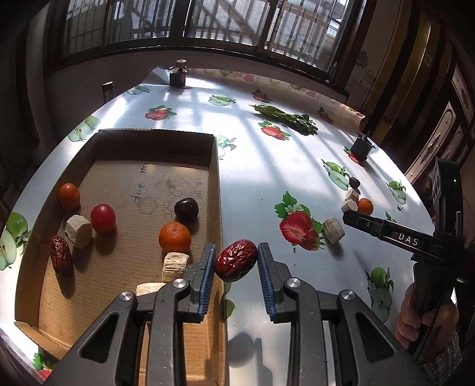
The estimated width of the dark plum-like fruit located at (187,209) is 0.026 meters.
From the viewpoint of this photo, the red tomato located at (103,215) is 0.146 meters away.
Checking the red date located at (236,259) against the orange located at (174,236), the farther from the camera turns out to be the orange.
